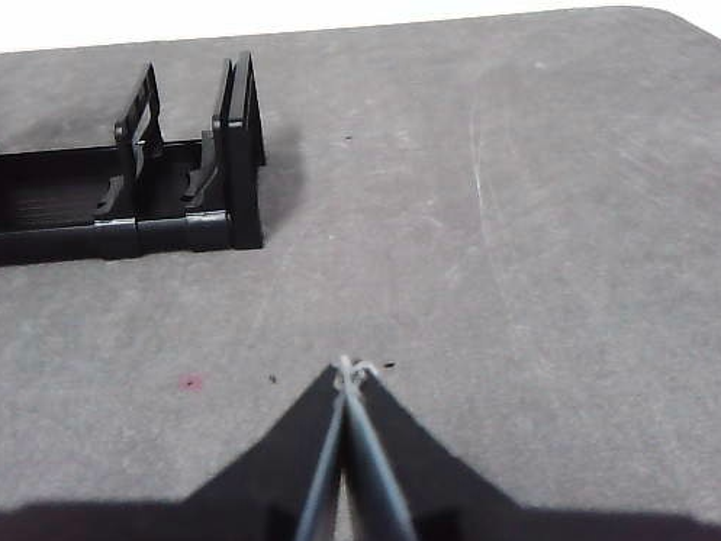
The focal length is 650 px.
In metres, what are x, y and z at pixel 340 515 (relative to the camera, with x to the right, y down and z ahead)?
(-0.007, 0.087, 0.235)

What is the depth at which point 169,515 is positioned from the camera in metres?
0.06

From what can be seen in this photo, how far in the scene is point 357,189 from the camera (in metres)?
0.43

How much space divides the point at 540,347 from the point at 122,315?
8.07 inches

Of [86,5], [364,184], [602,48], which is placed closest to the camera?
[364,184]

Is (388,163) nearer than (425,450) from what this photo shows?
No

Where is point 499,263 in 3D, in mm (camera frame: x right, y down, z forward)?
(75, -4, 355)

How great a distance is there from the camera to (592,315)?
317 millimetres

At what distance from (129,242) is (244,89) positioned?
11.0cm

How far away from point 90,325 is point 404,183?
0.21 metres

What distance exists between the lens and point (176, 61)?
2.116 feet

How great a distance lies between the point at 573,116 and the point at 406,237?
207mm

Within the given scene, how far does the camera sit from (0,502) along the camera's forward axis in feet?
0.80

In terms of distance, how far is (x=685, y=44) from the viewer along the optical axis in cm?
62.1

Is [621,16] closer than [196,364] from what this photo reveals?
No

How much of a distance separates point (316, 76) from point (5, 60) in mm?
333

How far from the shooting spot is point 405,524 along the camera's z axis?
78 mm

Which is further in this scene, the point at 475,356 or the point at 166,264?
the point at 166,264

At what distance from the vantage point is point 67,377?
11.64 inches

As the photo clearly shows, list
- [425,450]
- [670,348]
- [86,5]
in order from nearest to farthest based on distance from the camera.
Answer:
[425,450], [670,348], [86,5]

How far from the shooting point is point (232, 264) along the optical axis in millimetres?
364

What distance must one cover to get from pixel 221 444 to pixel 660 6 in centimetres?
71.4

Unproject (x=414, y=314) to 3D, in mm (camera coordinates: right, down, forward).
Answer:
(26, 21, 323)
